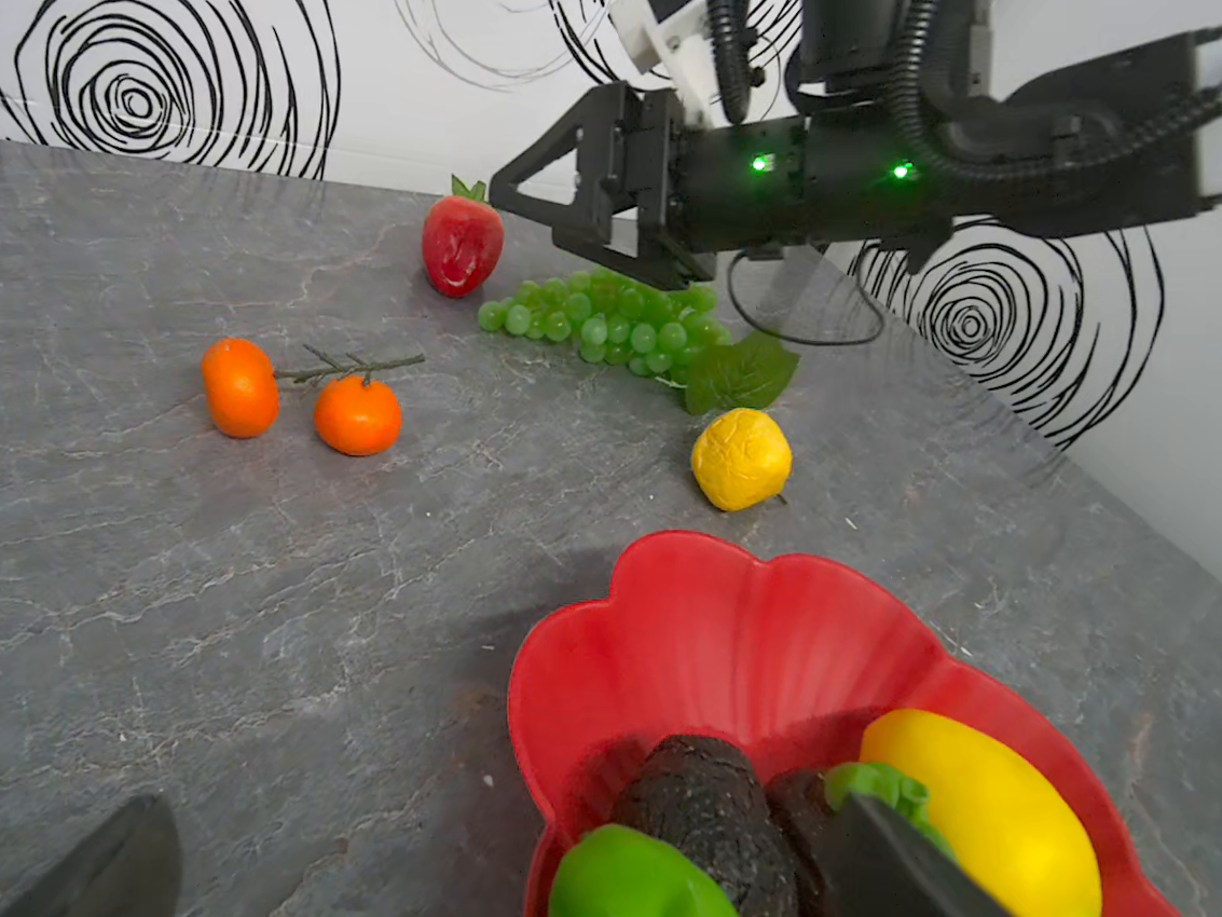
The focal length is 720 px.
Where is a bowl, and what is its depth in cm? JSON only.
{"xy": [741, 648], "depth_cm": 31.9}
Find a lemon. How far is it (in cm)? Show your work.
Pixel: (741, 450)
Edges: (696, 481), (784, 437)
Size in the image = √((784 - 696)² + (481 - 437)²) = 98 px
Actual size ≈ 5.3 cm
Distance = focal length × actual size / size in the image = 720 × 5.3 / 98 = 38.9 cm
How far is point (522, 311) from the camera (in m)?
0.484
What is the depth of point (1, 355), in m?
0.342
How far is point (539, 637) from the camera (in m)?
0.253
